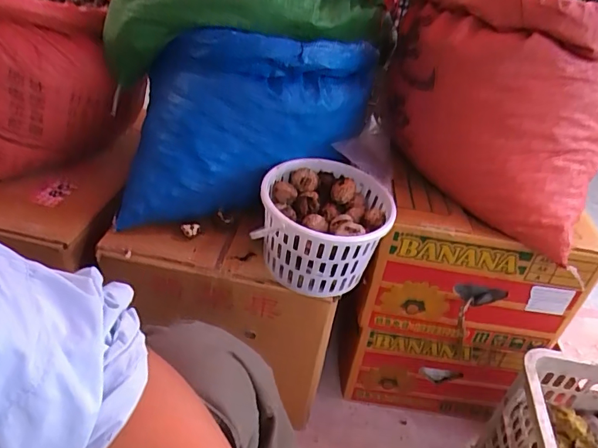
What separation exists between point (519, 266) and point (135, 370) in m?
0.53

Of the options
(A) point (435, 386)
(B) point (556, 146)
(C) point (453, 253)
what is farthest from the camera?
(A) point (435, 386)

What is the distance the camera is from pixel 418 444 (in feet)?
2.70

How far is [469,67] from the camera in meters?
0.55

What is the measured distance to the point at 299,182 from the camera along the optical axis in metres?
0.62

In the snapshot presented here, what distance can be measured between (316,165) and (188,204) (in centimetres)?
18.8

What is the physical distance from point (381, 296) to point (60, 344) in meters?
0.49

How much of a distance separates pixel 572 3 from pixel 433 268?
1.171 feet

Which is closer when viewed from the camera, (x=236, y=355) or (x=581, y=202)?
(x=236, y=355)

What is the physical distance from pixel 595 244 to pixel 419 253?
0.25m

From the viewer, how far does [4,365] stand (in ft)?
0.75

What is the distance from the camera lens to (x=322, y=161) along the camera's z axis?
0.66 metres

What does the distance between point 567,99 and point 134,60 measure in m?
0.56

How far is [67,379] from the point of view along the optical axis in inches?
10.17

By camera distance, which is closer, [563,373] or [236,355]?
[236,355]

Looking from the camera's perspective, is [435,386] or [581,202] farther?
[435,386]

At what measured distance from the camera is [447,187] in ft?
2.25

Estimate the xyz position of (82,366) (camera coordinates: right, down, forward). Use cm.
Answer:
(-12.3, 8.1, 27.0)

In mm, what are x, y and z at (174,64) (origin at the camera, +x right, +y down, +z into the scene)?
(-159, -206, 606)

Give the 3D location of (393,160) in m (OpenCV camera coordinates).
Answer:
(0.149, -0.100, 0.725)

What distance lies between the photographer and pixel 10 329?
0.761ft

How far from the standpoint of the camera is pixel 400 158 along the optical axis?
723 mm

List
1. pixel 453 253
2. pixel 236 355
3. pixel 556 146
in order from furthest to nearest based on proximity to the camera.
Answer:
pixel 453 253
pixel 556 146
pixel 236 355
